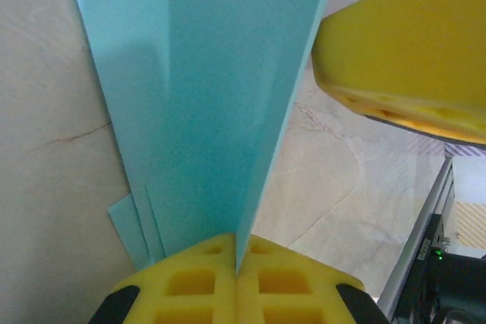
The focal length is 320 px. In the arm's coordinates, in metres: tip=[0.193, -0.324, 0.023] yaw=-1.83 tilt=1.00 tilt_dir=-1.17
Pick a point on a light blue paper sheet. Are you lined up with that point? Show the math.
Light blue paper sheet: pixel (202, 25)
Spot straight below the gripper: (211, 246)
Offset right in the image ≈ -0.012 m
Offset up in the image ≈ 0.065 m
Image right, in the arm's axes = (cos(yaw), sin(yaw)) = (cos(-1.83), sin(-1.83)) = (-0.256, -0.967)
Image up, in the arm's axes = (-sin(yaw), cos(yaw)) = (0.967, -0.256)
Move = offset right × image right + offset up × image up = -0.012 × (-0.256, -0.967) + 0.065 × (0.967, -0.256) = (0.066, -0.005) m
Goal = tip + move = (0.193, -0.324) + (0.066, -0.005) = (0.259, -0.329) m
Distance to move = √(0.066² + (-0.005)²) = 0.066 m
Lined up (within 0.02 m)? 0.066 ≥ 0.02, so no
